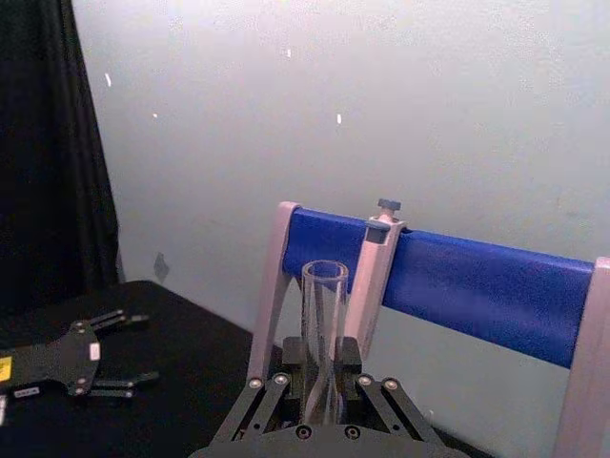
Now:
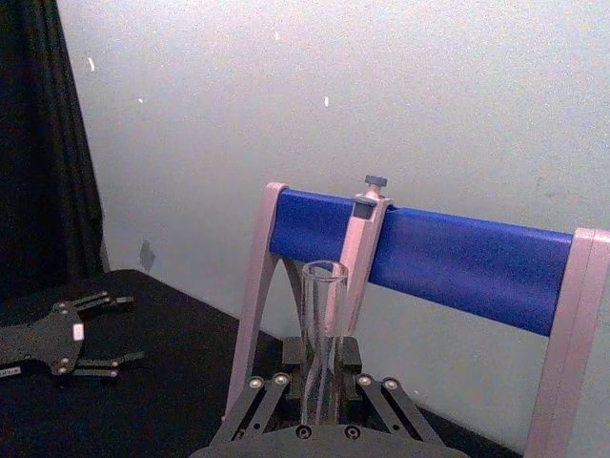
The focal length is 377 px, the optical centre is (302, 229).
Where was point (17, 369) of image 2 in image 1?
[36, 389]
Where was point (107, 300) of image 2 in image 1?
[122, 318]
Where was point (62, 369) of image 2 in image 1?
[79, 390]
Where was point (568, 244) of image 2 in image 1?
[589, 274]
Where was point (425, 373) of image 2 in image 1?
[440, 392]
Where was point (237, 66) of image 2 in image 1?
[250, 82]
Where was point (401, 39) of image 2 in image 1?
[414, 57]
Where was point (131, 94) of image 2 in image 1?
[145, 109]
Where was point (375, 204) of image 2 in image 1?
[388, 229]
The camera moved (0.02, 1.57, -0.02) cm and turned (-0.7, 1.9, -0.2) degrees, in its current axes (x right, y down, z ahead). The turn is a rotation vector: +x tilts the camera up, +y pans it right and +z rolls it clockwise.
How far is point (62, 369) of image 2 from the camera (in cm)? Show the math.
Same point in image 1: (79, 390)
Lens distortion: small
Corrected for the turn = (79, 390) rotated by (0.7, -1.9, 0.2) degrees = (62, 387)
Parallax in y = 387 - 369 = 18 px
Pixels from centre = 387 - 229 = 158 px
Depth = (focal length * move down - pixels from centre * move ahead) / parallax = (377 * 1.57 - 158 * (-0.02)) / 18 = (591.89 - (-3.16)) / 18 = 595.05 / 18 = 33.1 cm
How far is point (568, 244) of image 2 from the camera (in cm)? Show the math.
Same point in image 1: (589, 274)
Lens distortion: small
Corrected for the turn = (589, 274) rotated by (0.7, -1.9, 0.2) degrees = (569, 269)
Parallax in y = 269 - 244 = 25 px
Pixels from centre = 269 - 229 = 40 px
Depth = (focal length * move down - pixels from centre * move ahead) / parallax = (377 * 1.57 - 40 * (-0.02)) / 25 = (591.89 - (-0.8)) / 25 = 592.69 / 25 = 23.7 cm
